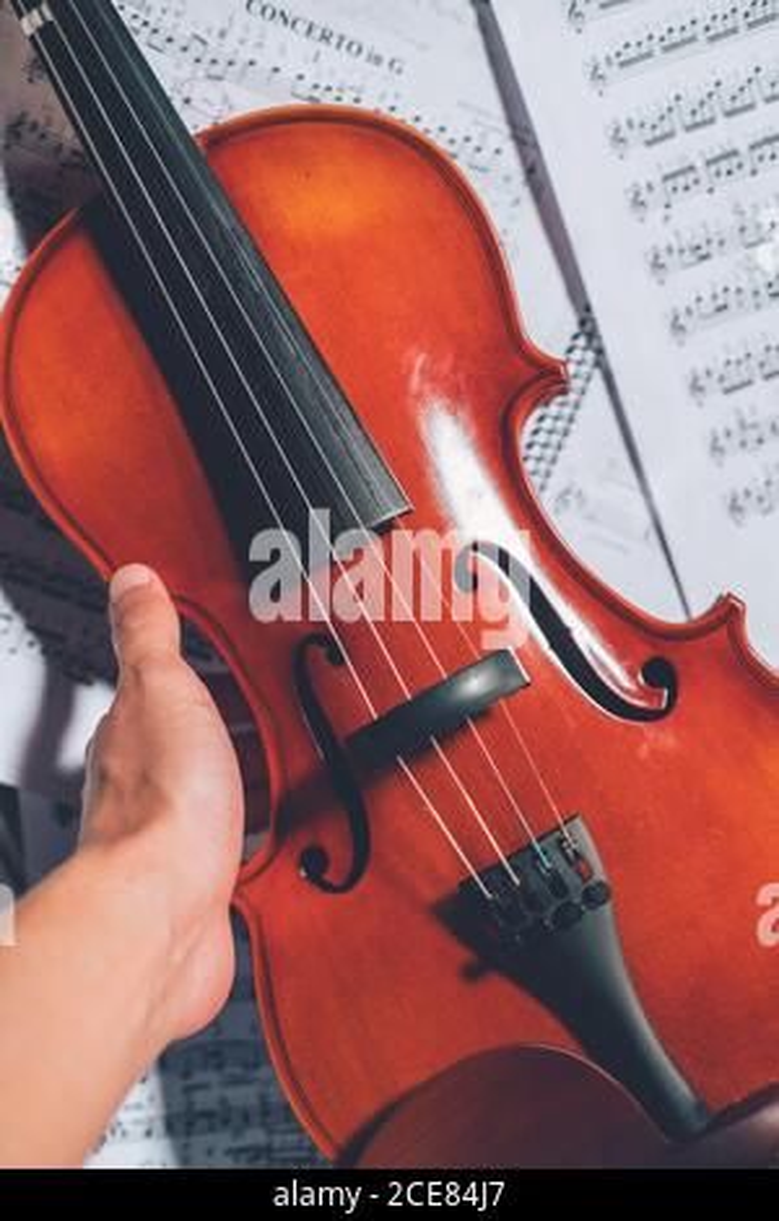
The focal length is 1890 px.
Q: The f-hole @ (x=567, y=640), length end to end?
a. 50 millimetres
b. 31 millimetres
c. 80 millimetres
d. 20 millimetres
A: c. 80 millimetres
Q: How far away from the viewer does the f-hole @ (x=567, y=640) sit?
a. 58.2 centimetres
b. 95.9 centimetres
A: a. 58.2 centimetres
